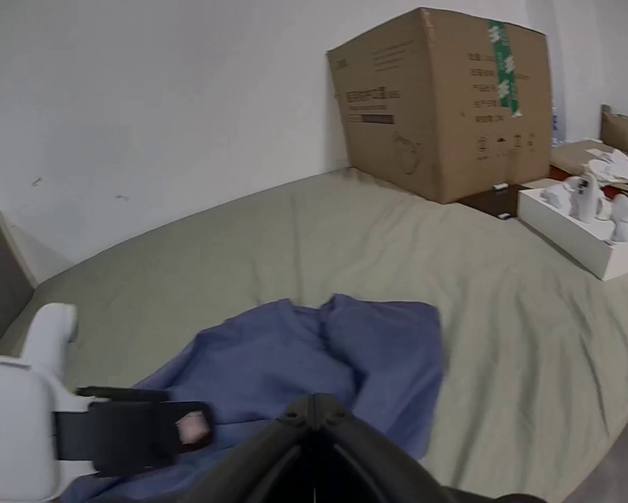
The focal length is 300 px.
### Would you say the spot at (481, 433) or the spot at (329, 315) is farther from the camera?
the spot at (329, 315)

### Which is nearer in depth, the spot at (233, 262) or the spot at (278, 148)?
the spot at (233, 262)

### Does the spot at (484, 109) appear deeper in the image than the spot at (475, 283)? (yes/no)
yes

### What's the z-distance of the spot at (514, 157) from the camera?
72.6 centimeters

